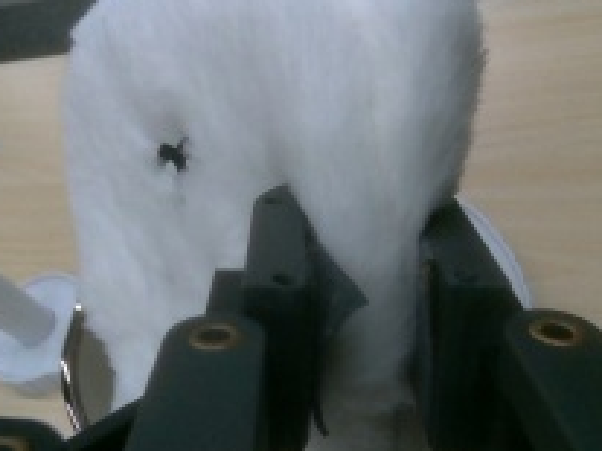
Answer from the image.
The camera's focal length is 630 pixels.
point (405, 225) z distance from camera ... 9.0 centimetres
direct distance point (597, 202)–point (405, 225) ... 21.8 centimetres
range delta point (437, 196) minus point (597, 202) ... -18.3 centimetres
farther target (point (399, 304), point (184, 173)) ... Point (184, 173)
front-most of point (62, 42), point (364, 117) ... Point (364, 117)
